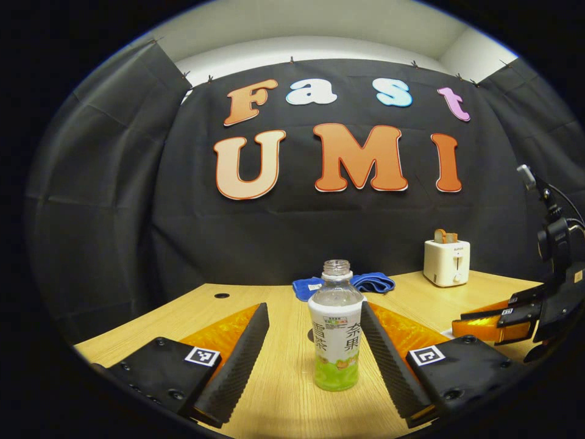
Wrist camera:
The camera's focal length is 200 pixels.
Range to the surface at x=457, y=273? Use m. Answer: 0.420 m
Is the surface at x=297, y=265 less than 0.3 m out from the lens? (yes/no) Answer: no
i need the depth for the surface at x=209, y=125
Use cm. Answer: 74.9 cm
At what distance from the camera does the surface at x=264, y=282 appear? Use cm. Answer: 69.9 cm
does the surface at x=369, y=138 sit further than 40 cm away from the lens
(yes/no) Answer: yes
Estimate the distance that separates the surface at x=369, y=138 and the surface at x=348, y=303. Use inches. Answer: 27.7 in
